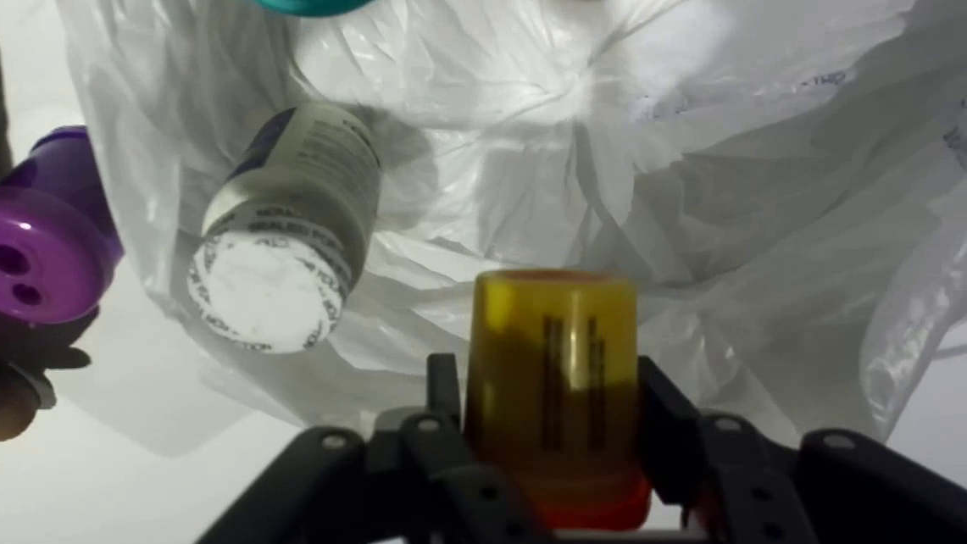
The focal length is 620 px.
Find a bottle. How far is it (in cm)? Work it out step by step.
Location: (297, 221)
Edge pixels: (209, 203), (368, 250)
Size in the image = √((368 - 209)² + (250 - 203)²) = 166 px
Real size ≈ 4.3 cm
Distance = focal length · real size / size in the image = 620 · 4.3 / 166 = 16.1 cm
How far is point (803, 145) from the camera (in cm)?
20.5
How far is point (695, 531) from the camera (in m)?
0.10
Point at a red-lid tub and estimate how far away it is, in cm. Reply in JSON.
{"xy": [552, 372], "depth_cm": 14.5}
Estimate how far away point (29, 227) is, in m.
0.18
